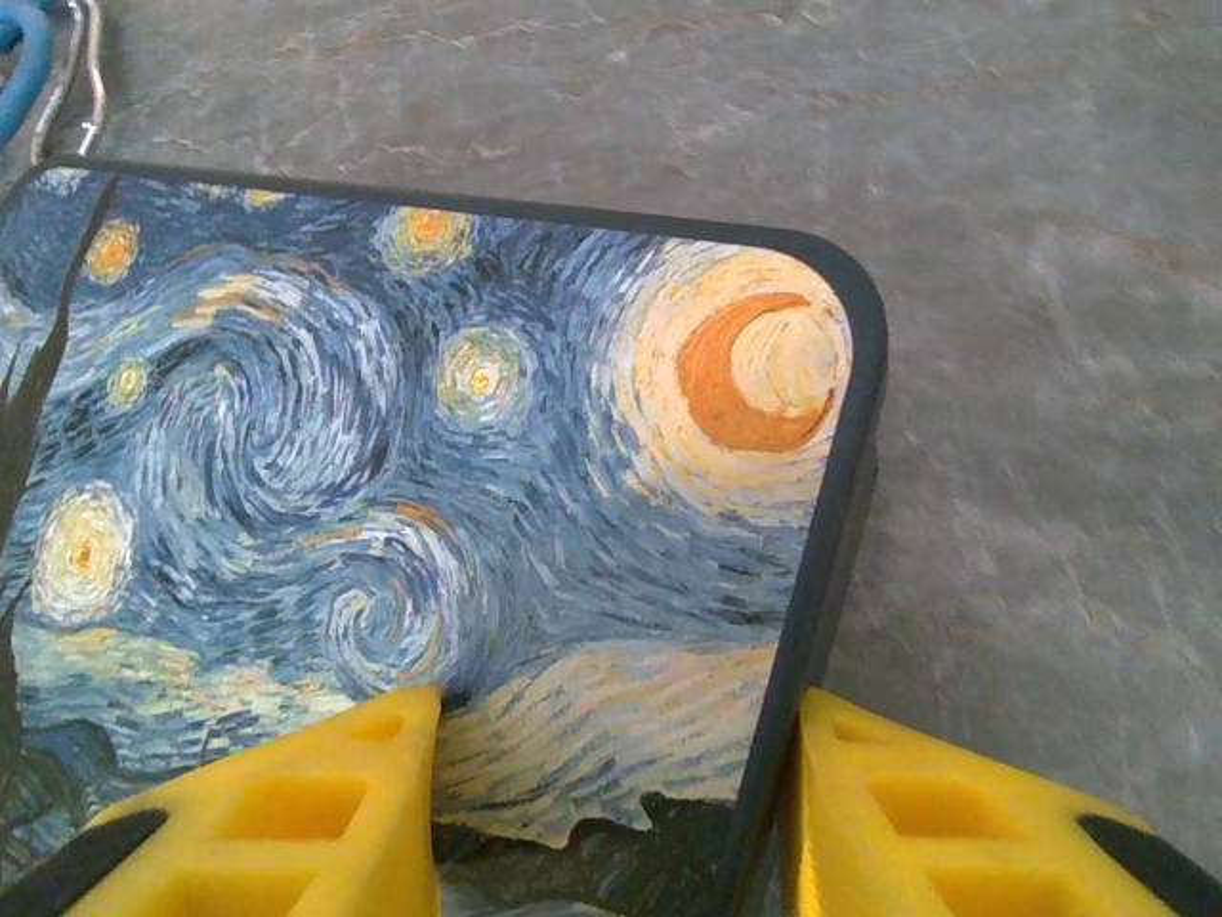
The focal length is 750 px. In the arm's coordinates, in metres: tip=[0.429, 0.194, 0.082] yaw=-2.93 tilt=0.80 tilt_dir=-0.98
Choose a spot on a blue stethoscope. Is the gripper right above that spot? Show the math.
Blue stethoscope: pixel (35, 46)
Where the gripper would land: (621, 733)
Error right in the image ≈ -0.233 m
Error up in the image ≈ 0.217 m
Image right, in the arm's axes = (cos(yaw), sin(yaw)) = (cos(-2.93), sin(-2.93)) = (-0.978, -0.210)
Image up, in the arm's axes = (-sin(yaw), cos(yaw)) = (0.210, -0.978)
Move = error right × image right + error up × image up = -0.233 × (-0.978, -0.210) + 0.217 × (0.210, -0.978) = (0.273, -0.163) m
Goal = tip + move = (0.429, 0.194) + (0.273, -0.163) = (0.702, 0.031) m
Length of the move = √(0.273² + (-0.163)²) = 0.318 m
Lined up (within 0.02 m)? 0.318 ≥ 0.02, so no
